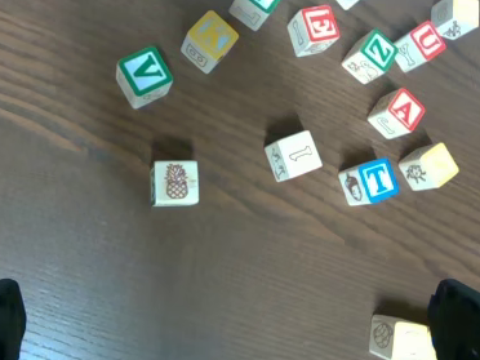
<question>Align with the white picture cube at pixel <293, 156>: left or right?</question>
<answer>To grasp the white picture cube at pixel <293, 156>, the jaws have to slide right.</answer>
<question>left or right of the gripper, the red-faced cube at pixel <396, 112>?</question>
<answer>In this image, the red-faced cube at pixel <396, 112> sits on the gripper's right.</answer>
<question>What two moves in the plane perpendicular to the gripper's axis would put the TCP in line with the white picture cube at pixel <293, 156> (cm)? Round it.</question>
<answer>The in-plane displacement from the gripper axis to the white picture cube at pixel <293, 156> amounts to 5 cm right and 7 cm down.</answer>
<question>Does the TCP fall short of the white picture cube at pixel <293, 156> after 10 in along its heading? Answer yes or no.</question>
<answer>no</answer>
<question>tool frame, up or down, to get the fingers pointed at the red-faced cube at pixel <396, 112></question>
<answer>In the gripper frame, the vertical direction toward the red-faced cube at pixel <396, 112> is down.</answer>
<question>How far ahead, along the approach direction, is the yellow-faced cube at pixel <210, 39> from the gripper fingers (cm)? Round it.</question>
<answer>Along the gripper's pointing direction, the yellow-faced cube at pixel <210, 39> lies ahead of the fingertips by 25 cm.</answer>
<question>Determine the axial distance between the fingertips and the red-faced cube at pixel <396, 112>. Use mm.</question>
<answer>Counting only the direction the gripper points, the red-faced cube at pixel <396, 112> is ahead of the jaw tips by 262 mm.</answer>
